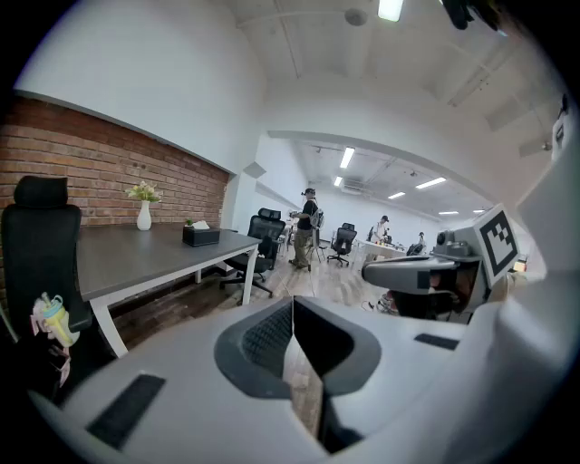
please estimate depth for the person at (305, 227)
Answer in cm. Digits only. 264.7
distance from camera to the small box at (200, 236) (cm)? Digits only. 72.7
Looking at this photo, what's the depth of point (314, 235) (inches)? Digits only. 106.2
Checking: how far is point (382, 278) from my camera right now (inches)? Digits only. 4.8
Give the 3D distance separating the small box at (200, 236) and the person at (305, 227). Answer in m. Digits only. 2.099
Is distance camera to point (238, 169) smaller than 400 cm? yes
